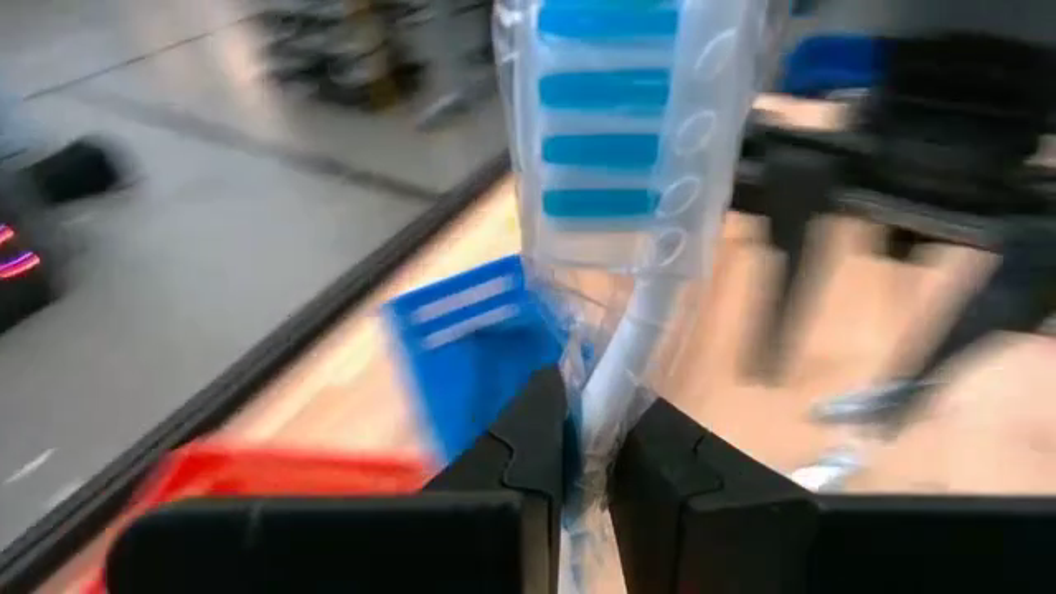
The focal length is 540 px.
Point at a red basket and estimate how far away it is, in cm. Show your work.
Position in the image: (215, 469)
Endpoints: (147, 481), (395, 458)
Apparent span = sqrt((395 - 147)**2 + (481 - 458)**2) = 249 px
Physical span ~ 13.8 cm
Distance = focal length * physical span / apparent span = 540 * 13.8 / 249 = 29.9 cm
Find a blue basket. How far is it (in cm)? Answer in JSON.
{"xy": [479, 337], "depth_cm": 41.3}
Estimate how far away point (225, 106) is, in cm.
317.5
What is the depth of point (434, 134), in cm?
266.0
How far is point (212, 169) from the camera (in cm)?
260.4
